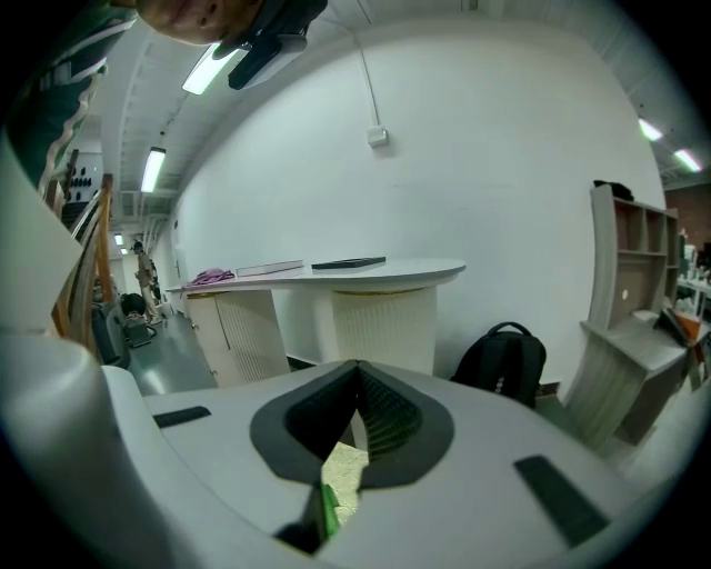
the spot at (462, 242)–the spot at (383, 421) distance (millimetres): 687
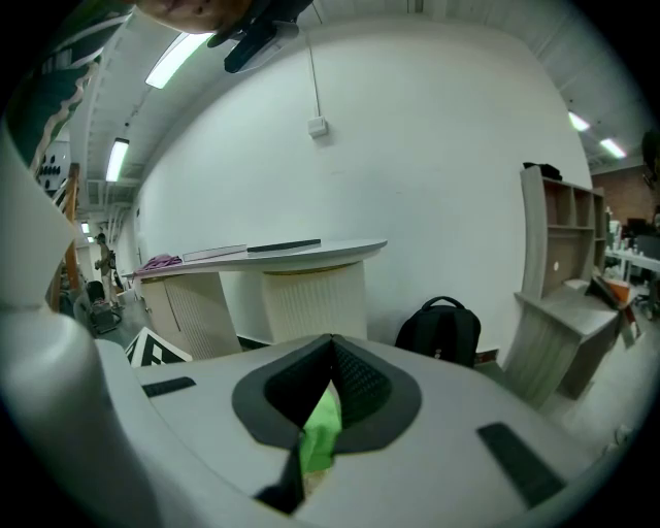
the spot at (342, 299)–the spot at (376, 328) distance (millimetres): 504
